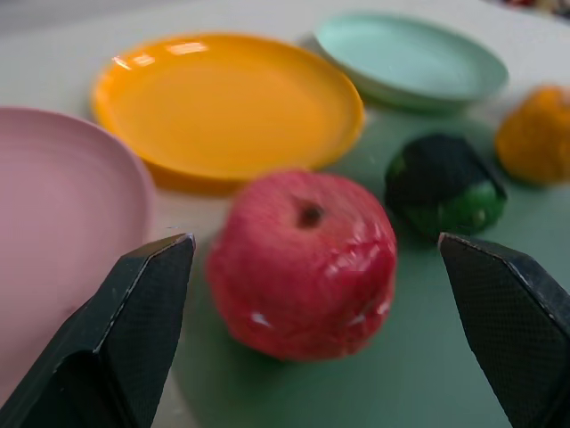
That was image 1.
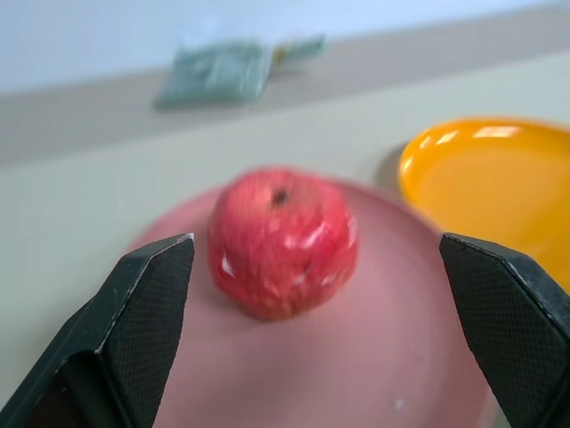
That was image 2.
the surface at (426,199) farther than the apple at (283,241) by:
0.09 m.
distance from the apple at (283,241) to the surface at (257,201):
0.02 m.
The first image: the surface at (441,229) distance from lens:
0.19 m.
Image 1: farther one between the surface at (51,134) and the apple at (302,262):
The surface at (51,134).
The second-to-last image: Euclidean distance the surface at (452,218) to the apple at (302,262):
0.11 m.
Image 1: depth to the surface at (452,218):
0.18 m.
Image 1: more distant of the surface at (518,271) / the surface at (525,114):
The surface at (525,114).
